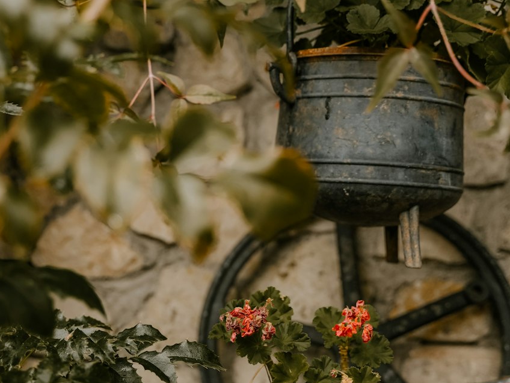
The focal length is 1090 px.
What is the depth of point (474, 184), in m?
1.547
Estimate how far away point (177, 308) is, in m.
1.607
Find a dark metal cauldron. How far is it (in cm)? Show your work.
Pixel: (375, 141)
Edge pixels: (290, 54), (442, 212)
Span in the image = √((442 − 290)² + (212 − 54)²) = 219 px
True span ≈ 24.8 cm
Depth = focal length × true span / span in the image = 1090 × 24.8 / 219 = 123.4 cm
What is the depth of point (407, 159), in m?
1.226
